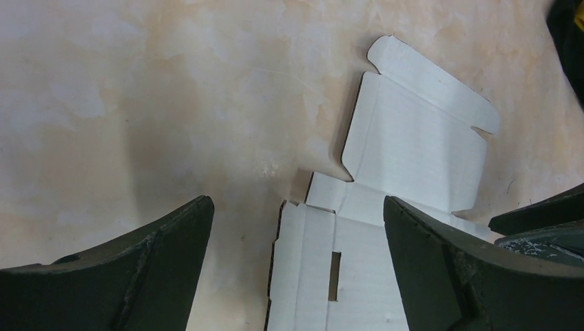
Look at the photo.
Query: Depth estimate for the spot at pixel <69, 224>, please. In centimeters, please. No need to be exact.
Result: about 13 centimeters
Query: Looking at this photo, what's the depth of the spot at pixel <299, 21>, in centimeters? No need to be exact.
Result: about 18 centimeters
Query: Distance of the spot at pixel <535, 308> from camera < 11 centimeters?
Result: yes
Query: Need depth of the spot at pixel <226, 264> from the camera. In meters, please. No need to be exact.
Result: about 0.17 meters
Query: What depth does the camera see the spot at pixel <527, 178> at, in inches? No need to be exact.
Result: about 13 inches
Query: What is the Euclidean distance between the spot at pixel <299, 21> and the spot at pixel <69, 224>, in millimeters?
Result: about 161 millimeters
